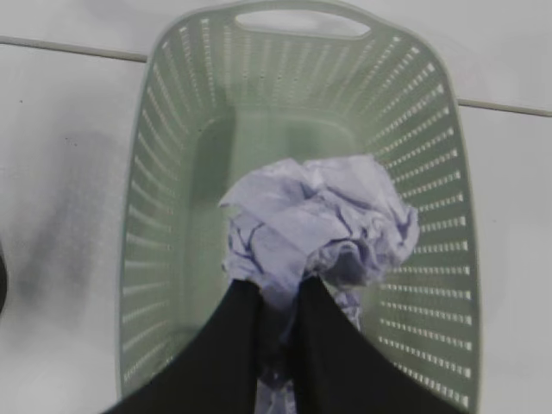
Measured from the camera, the surface at x=30, y=24 is 274mm away.
Depth comparison of the surface at x=349, y=381 and the surface at x=511, y=338: the farther is the surface at x=511, y=338.
Depth-wise, of the surface at x=292, y=391 and the surface at x=405, y=66, the nearer is the surface at x=292, y=391.
